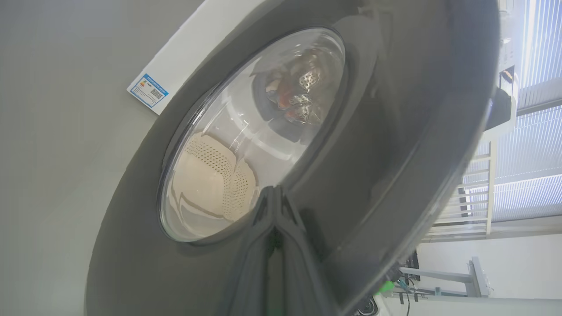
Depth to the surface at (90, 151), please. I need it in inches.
18.9 inches
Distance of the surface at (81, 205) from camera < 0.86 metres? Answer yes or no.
Yes
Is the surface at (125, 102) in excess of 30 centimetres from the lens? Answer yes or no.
Yes
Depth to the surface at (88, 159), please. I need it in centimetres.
47.2 centimetres
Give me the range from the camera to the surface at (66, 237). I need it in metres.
0.403 metres
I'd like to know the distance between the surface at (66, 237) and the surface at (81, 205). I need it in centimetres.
6.8 centimetres
